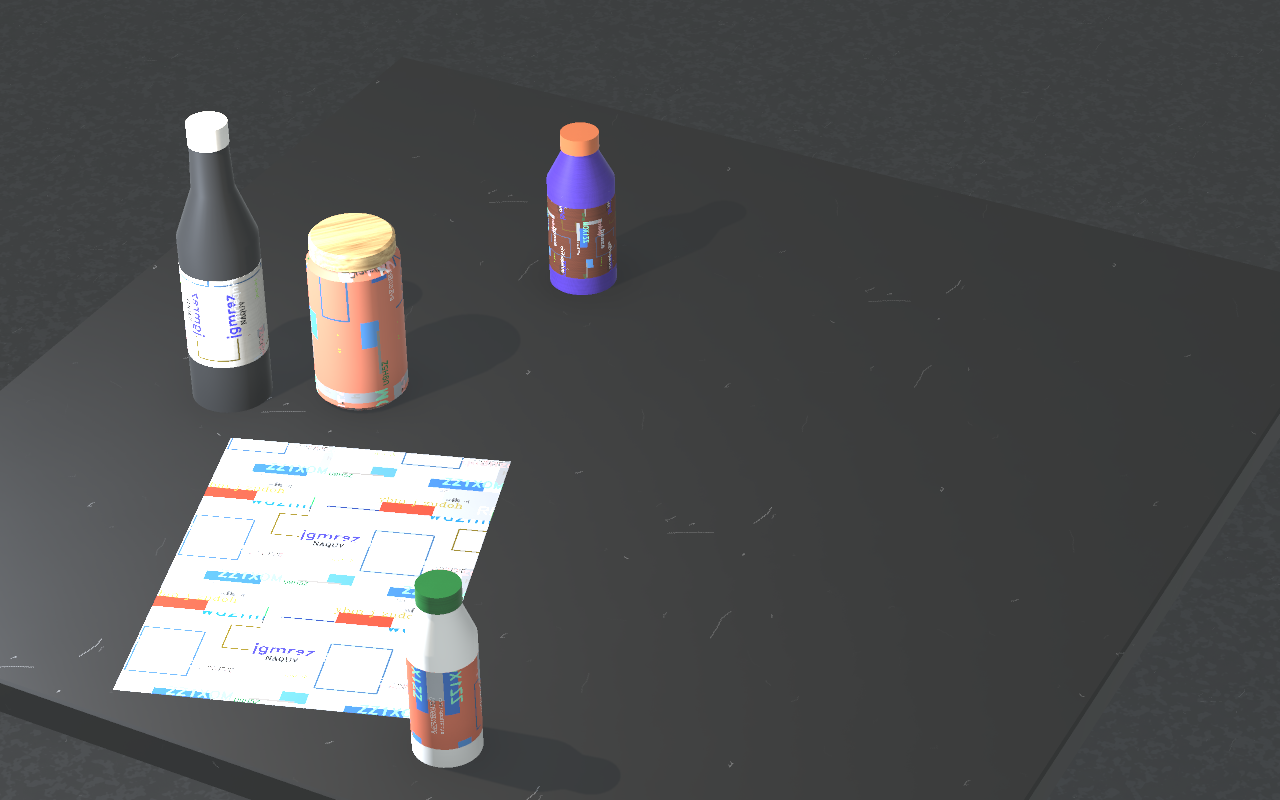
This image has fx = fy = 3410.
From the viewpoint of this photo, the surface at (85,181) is 4.33 meters away.
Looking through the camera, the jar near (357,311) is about 2.48 meters away.
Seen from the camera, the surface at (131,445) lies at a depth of 2.51 meters.
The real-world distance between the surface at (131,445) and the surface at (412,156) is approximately 0.46 meters.
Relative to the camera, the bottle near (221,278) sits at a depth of 2.47 meters.
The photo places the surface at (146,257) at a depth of 4.18 meters.
